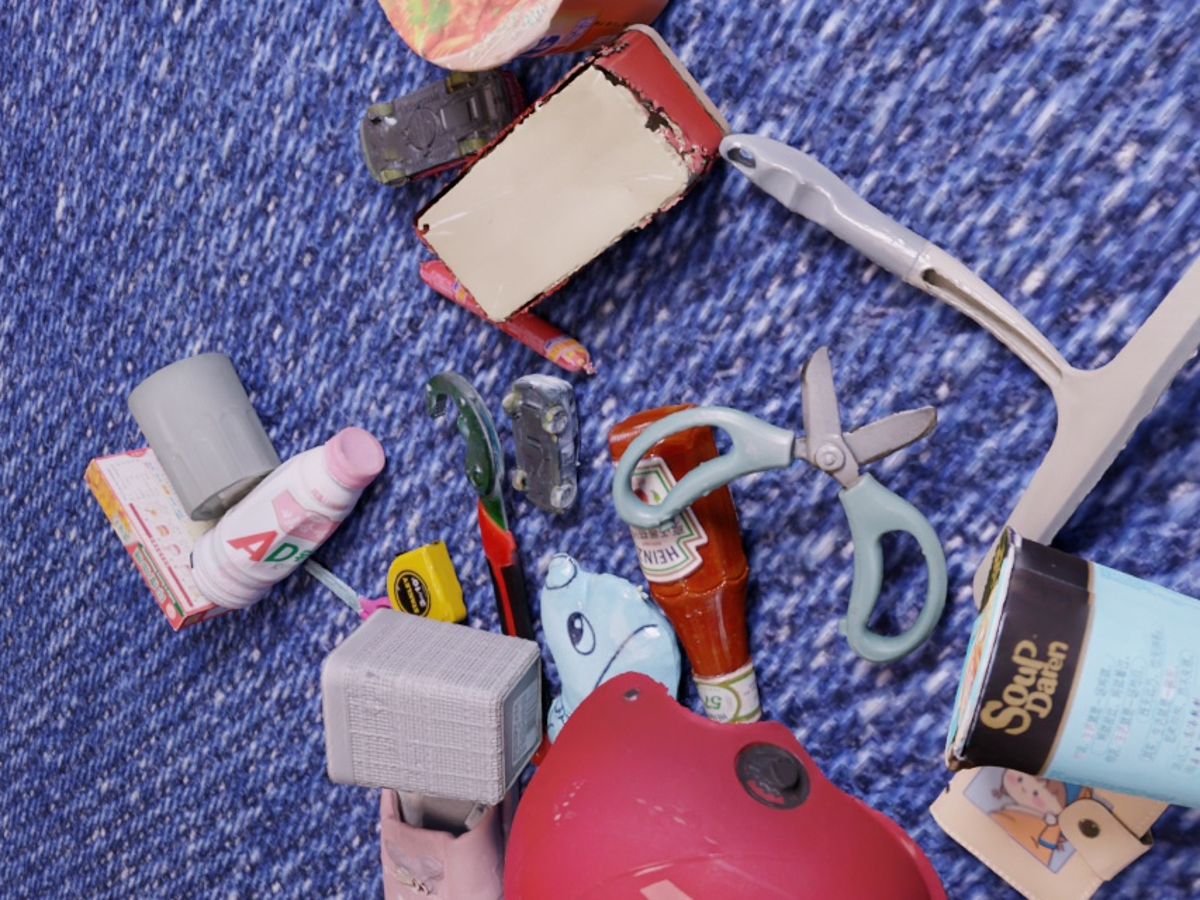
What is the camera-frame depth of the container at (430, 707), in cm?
80.7
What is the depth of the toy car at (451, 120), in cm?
78.4
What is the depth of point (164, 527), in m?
1.022
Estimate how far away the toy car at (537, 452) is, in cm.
78.6
